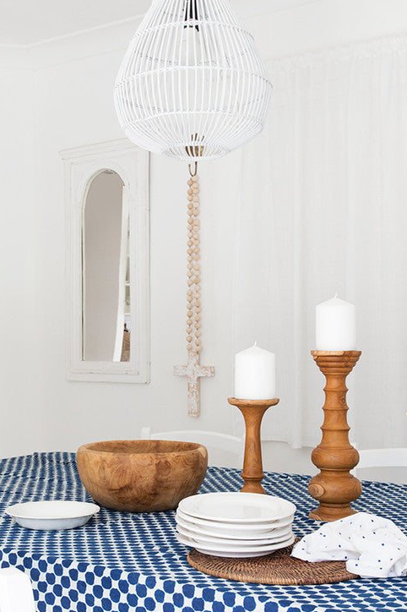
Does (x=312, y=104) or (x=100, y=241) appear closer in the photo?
(x=312, y=104)

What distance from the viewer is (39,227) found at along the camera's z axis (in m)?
4.44

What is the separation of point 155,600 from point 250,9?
3025 mm

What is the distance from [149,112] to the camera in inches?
85.9

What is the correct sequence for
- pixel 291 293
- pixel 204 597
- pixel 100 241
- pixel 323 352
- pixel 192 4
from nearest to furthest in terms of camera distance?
pixel 204 597 < pixel 323 352 < pixel 192 4 < pixel 291 293 < pixel 100 241

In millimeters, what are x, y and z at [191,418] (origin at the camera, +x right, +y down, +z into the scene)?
(-56, 514, 3805)

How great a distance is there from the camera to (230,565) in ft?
4.54

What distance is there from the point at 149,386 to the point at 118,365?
21 cm

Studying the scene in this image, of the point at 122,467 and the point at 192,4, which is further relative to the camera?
the point at 192,4

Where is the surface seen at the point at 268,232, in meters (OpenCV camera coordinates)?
(0.27, -0.30, 3.59)

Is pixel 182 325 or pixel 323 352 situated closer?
pixel 323 352

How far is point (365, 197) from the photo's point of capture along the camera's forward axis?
337 centimetres

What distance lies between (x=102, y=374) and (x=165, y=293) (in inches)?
21.5

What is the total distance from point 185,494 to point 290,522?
394 millimetres

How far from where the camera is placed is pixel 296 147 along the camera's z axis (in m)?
3.53

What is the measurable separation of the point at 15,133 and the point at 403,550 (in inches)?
141

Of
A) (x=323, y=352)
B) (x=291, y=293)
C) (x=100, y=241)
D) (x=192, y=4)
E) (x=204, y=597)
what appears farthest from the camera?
(x=100, y=241)

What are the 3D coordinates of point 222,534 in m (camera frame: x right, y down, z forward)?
(0.03, 0.40, 1.43)

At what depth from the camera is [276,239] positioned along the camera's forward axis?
357 cm

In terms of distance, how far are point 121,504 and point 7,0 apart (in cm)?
275

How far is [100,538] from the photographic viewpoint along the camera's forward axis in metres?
1.57

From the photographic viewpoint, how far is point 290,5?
3.64 m

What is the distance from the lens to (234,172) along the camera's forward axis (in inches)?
148
